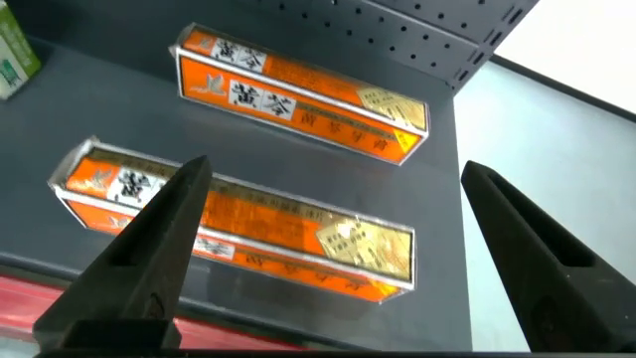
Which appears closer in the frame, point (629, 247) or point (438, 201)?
point (438, 201)

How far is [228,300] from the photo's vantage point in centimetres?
19.5

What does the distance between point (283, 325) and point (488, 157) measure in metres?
1.608

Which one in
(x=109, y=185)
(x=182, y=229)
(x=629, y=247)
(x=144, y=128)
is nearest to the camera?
(x=182, y=229)

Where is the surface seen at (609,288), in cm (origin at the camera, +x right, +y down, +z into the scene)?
(6.4, 2.3, 6.9)

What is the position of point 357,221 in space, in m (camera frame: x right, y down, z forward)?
(0.025, 0.025, 0.191)

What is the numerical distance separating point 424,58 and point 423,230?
7.48 inches

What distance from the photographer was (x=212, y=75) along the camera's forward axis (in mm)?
224

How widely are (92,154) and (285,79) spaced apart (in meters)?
0.123

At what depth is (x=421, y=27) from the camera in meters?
0.314

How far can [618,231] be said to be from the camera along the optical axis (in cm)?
155.1

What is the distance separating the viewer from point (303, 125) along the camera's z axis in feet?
0.835

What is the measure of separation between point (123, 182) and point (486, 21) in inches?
12.85

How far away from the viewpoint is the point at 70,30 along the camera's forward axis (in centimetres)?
25.1

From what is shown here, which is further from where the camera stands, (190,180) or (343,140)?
(343,140)

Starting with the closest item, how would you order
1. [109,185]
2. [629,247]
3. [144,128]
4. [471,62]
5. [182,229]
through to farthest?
[182,229] < [109,185] < [144,128] < [471,62] < [629,247]

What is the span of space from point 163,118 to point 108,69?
0.059m

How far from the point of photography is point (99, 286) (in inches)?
2.70

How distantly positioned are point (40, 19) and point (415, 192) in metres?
0.323

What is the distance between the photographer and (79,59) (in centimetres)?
24.1

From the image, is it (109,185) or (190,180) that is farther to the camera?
(109,185)

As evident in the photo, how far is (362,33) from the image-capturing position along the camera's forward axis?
1.087 feet

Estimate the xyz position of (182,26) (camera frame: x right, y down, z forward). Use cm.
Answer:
(-11.4, -13.3, 28.1)
